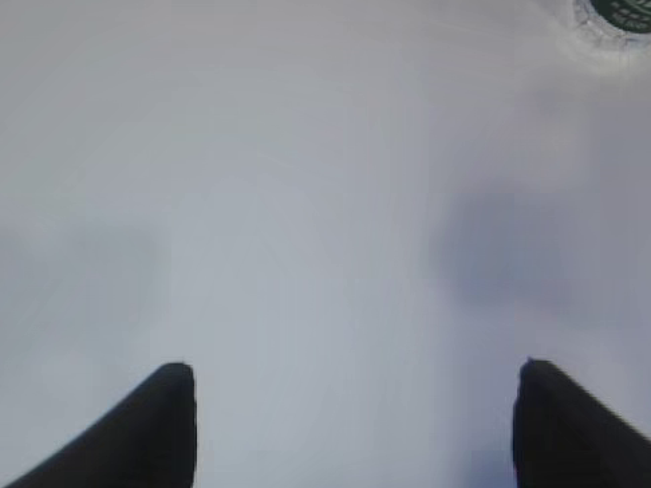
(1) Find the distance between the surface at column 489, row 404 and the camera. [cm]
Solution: Approx. 34.5 cm
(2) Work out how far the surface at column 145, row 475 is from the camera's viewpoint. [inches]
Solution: Approx. 3.7 in
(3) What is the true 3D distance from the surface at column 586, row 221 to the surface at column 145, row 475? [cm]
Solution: Approx. 32.0 cm
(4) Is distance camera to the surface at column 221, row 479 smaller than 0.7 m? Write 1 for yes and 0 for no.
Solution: 1
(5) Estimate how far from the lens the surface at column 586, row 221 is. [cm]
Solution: Approx. 36.2 cm
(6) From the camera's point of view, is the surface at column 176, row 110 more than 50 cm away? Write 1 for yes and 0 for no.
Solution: 0
